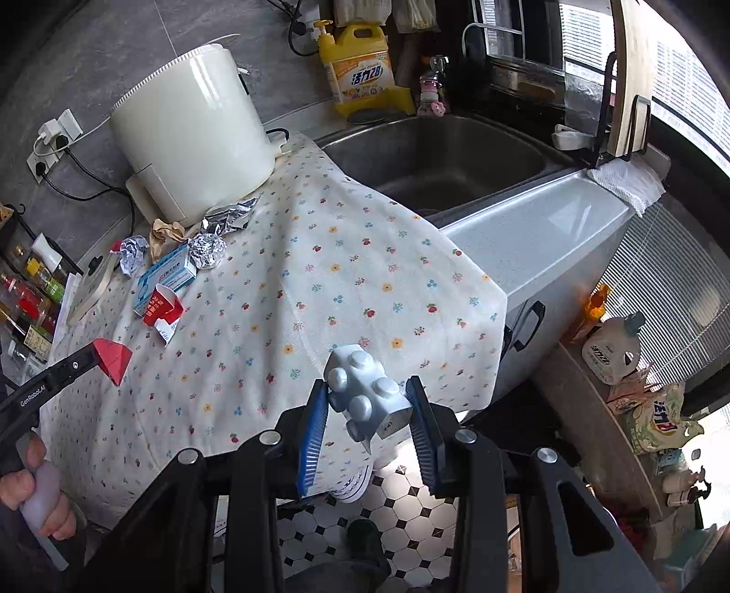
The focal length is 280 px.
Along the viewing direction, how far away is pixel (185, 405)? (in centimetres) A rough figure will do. about 20cm
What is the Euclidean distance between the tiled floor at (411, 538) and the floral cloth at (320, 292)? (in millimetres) about 1021mm
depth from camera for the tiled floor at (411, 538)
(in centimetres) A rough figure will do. about 77cm
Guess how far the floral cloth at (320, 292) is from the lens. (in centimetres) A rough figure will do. about 22cm
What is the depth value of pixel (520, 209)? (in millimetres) about 250mm
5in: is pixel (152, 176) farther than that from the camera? yes
